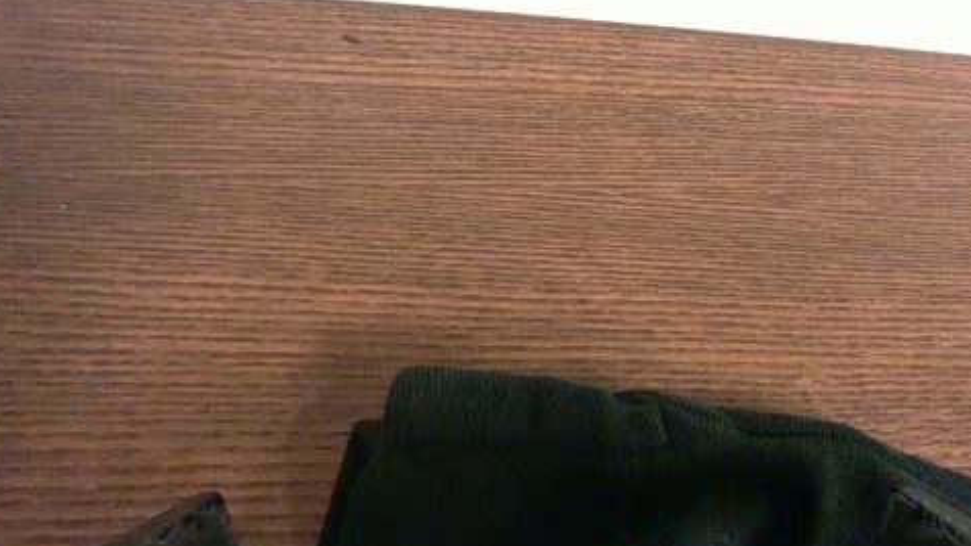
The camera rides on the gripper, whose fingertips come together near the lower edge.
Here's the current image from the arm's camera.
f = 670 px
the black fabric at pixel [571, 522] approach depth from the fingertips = 0.010 meters.
